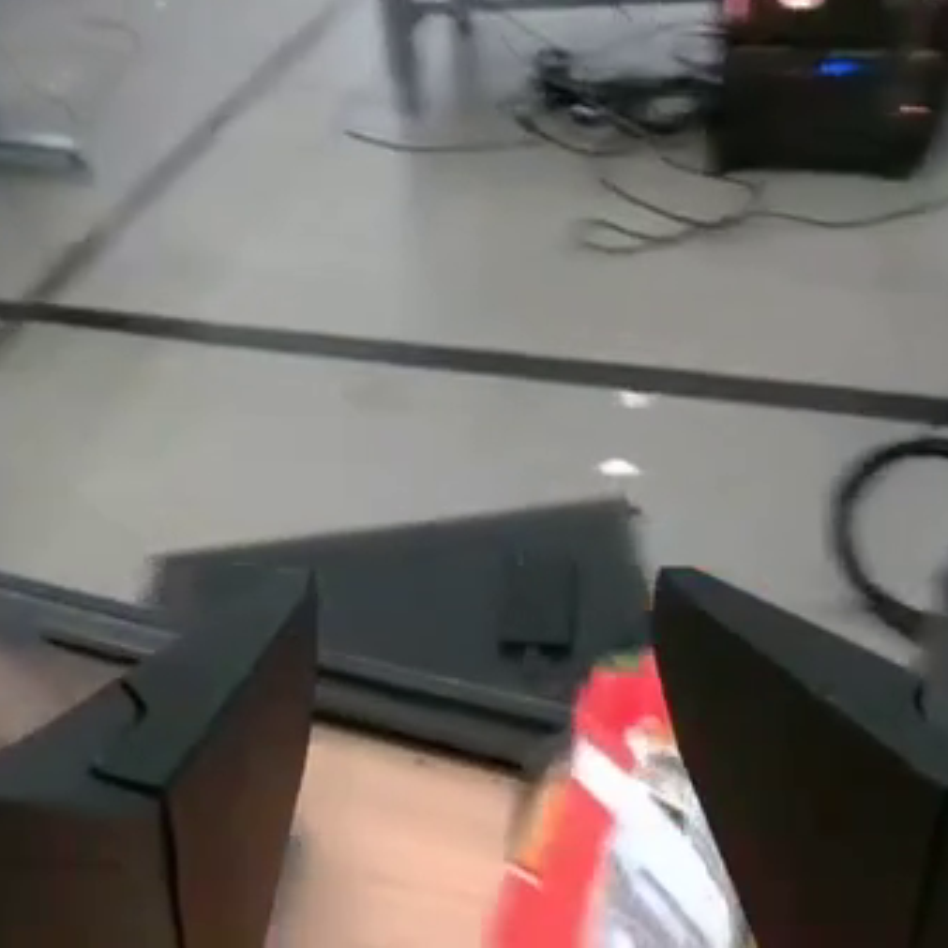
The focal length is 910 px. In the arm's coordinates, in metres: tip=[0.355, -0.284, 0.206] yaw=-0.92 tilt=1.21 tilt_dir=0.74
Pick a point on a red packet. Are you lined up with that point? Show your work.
Red packet: pixel (617, 822)
Going straight down, the gripper lands at: (541, 852)
Gap right in the image ≈ 0.014 m
Gap up in the image ≈ 0.003 m
Image right, in the arm's axes = (cos(yaw), sin(yaw)) = (cos(-0.92), sin(-0.92)) = (0.606, -0.796)
Image up, in the arm's axes = (-sin(yaw), cos(yaw)) = (0.796, 0.606)
Move = gap right · image right + gap up · image up = 0.014 · (0.606, -0.796) + 0.003 · (0.796, 0.606) = (0.011, -0.009) m
New position = tip + move = (0.355, -0.284) + (0.011, -0.009) = (0.366, -0.293) m
Length of the move = √(0.011² + (-0.009)²) = 0.014 m
Lined up (within 0.02 m)? 0.014 < 0.02, so yes
